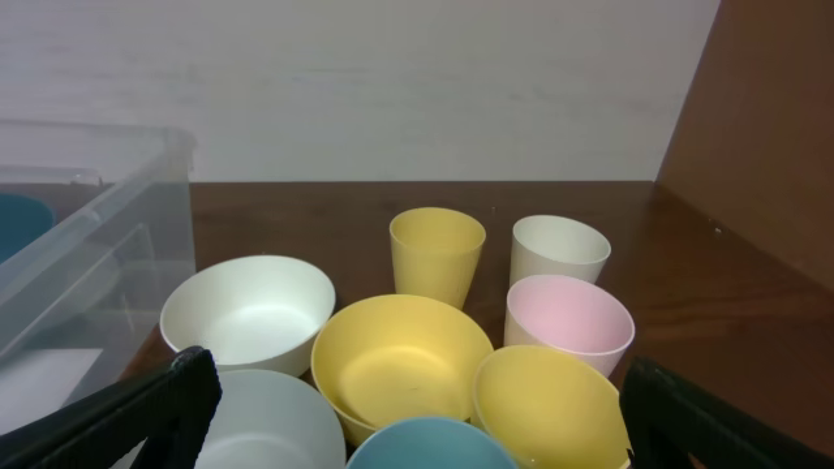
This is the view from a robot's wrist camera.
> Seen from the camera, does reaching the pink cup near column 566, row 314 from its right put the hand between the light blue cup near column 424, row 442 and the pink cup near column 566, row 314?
No
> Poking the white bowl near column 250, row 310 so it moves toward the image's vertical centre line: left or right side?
Left
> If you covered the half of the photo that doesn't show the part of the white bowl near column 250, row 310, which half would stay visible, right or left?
Left
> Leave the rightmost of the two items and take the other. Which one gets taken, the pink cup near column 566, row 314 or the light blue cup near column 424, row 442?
The light blue cup
